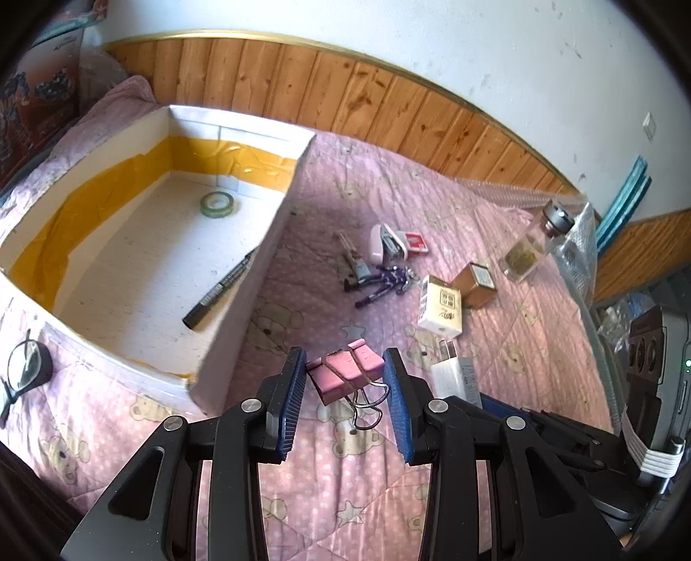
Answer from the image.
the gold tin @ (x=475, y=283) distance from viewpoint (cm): 33
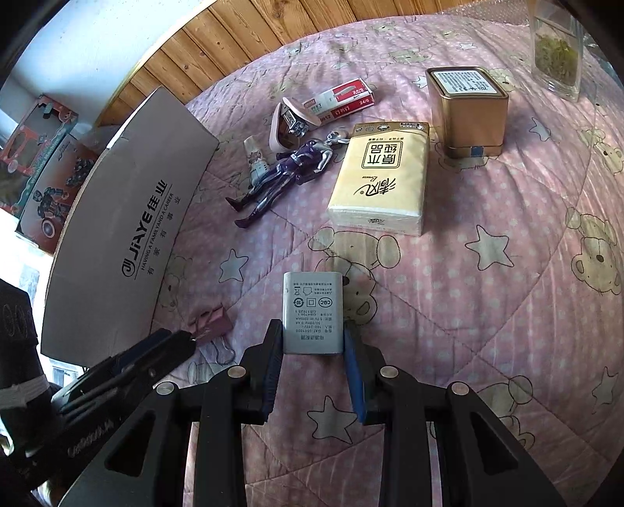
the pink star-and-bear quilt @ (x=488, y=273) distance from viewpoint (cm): 10
